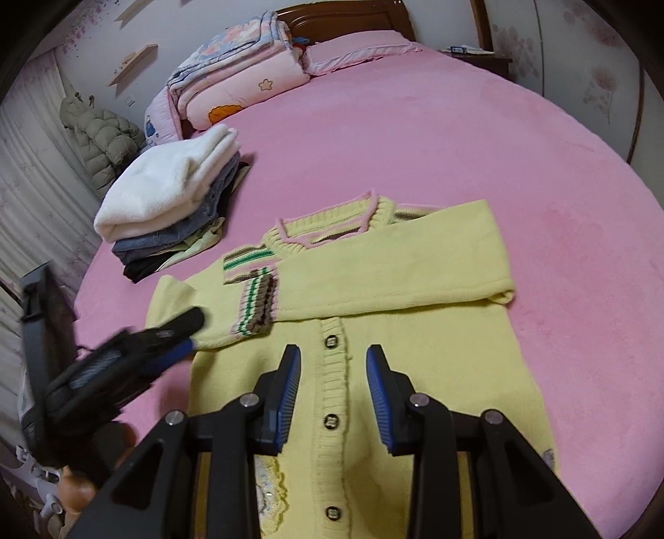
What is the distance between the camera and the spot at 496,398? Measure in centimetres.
14.3
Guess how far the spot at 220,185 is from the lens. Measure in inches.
16.1
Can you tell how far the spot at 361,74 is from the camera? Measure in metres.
0.763
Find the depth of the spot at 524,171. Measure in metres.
0.254
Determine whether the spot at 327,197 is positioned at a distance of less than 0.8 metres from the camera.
Yes
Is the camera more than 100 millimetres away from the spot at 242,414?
No
